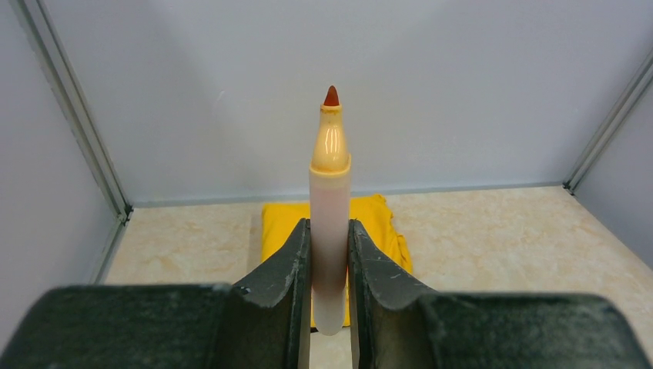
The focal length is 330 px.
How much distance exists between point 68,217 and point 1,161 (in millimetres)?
163

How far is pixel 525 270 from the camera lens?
0.681 metres

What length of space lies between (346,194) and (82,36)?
2.121 feet

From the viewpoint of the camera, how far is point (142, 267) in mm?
615

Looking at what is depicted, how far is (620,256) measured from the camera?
2.403 feet

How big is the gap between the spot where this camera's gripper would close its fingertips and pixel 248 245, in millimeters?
565

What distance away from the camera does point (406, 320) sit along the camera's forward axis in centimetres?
4.4

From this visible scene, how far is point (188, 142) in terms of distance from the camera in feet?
2.283

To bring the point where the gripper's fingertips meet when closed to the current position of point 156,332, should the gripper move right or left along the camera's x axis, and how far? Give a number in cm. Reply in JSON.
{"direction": "left", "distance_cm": 1.7}

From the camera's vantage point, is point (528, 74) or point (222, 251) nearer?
point (222, 251)

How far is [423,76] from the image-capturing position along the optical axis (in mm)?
688

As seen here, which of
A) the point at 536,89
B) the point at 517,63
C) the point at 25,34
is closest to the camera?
the point at 25,34

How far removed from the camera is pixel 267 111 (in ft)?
2.238

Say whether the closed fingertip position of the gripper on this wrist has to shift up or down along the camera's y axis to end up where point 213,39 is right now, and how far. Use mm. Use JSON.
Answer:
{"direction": "up", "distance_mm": 274}

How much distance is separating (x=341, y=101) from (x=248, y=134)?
0.689 ft

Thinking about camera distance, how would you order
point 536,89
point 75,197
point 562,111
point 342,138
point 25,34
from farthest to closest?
1. point 562,111
2. point 536,89
3. point 75,197
4. point 25,34
5. point 342,138

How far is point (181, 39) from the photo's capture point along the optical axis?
0.571 metres

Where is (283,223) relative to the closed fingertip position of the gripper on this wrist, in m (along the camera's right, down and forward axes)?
(-0.092, 0.054, 0.487)

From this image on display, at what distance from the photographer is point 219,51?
1.944 feet

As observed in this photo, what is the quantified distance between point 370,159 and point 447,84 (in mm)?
236

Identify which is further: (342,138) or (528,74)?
(528,74)

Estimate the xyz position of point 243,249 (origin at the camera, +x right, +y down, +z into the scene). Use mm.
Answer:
(-177, 130, 667)

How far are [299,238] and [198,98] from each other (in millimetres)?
610

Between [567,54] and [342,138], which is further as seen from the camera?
[567,54]

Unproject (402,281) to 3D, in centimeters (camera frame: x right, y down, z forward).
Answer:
(1.7, 2.3, 8.0)

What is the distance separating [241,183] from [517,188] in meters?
0.726

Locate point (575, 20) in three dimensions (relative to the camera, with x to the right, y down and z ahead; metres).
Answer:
(0.489, -0.330, 0.659)
